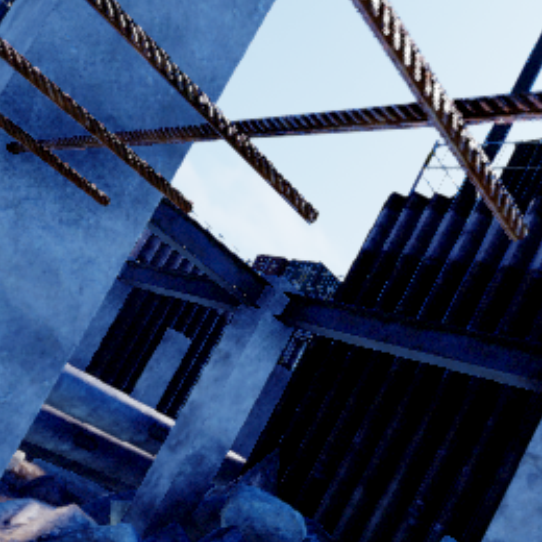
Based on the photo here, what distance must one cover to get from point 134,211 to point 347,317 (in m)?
6.27

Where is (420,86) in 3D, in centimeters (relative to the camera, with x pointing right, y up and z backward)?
(17, 20, -82)

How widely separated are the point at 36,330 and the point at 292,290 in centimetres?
732

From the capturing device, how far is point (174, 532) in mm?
8346

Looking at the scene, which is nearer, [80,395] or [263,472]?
[80,395]

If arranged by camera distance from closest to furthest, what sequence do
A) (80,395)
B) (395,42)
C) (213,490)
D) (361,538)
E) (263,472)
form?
1. (395,42)
2. (361,538)
3. (80,395)
4. (263,472)
5. (213,490)

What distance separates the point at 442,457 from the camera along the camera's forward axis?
8.92 m

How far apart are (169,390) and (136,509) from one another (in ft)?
51.9

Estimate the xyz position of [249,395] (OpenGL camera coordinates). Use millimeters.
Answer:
(-299, -1784, -9261)

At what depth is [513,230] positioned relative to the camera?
3.20ft

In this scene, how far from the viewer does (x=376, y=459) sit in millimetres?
9632

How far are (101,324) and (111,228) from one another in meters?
11.2

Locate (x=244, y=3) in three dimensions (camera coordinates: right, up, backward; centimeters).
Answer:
(-9, 95, -275)

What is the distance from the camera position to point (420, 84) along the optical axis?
820 millimetres

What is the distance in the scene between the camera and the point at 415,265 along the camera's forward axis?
1163 centimetres

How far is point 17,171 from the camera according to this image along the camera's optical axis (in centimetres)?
228

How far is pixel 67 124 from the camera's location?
7.78 feet

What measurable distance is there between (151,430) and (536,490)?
267 inches

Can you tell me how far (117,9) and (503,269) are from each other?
32.2 ft

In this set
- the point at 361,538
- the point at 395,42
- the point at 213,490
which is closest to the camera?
the point at 395,42

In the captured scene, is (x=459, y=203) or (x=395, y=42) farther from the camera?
(x=459, y=203)

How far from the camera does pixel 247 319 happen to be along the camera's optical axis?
9472mm
